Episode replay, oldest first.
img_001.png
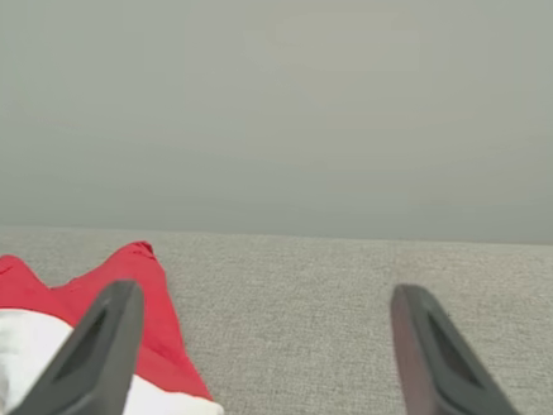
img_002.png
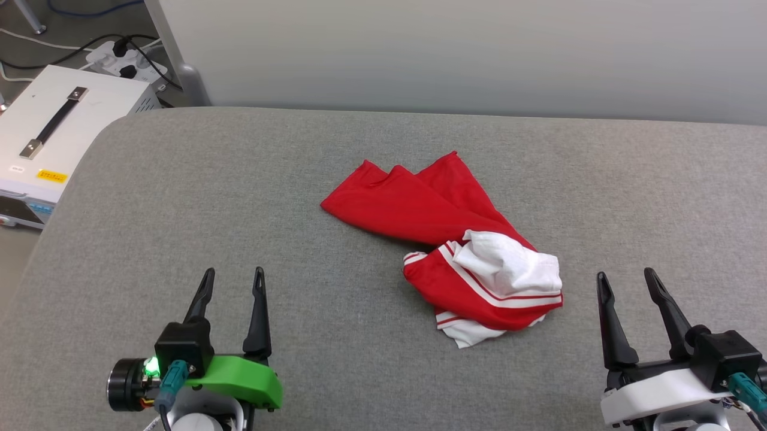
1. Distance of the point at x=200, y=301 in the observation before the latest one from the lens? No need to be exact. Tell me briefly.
Approximately 377 millimetres.
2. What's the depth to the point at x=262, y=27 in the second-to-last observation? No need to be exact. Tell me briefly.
Close to 615 millimetres.
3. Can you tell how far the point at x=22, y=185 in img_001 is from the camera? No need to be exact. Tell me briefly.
It's about 772 millimetres away.
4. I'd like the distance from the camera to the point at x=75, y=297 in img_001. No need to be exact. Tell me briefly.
The point at x=75, y=297 in img_001 sits about 356 millimetres away.
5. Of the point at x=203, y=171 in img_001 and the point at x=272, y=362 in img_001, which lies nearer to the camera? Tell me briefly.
The point at x=272, y=362 in img_001, I think.
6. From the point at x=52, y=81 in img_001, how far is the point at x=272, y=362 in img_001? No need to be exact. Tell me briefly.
approx 505 millimetres
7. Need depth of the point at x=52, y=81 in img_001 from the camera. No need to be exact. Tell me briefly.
Its depth is about 698 millimetres.
